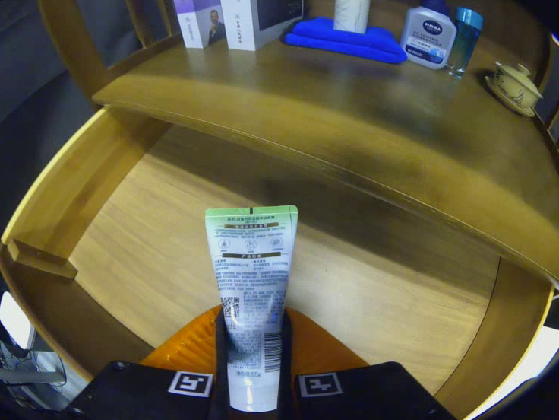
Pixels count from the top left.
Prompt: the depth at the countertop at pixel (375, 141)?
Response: Approximately 146 millimeters

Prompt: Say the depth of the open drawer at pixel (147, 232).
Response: Approximately 239 millimeters

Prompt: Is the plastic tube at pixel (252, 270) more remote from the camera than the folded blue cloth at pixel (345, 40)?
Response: No

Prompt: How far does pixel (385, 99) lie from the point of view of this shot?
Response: Approximately 171 millimeters

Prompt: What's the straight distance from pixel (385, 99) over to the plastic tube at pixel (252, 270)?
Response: Approximately 178 millimeters

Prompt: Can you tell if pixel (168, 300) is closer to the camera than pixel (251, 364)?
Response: No

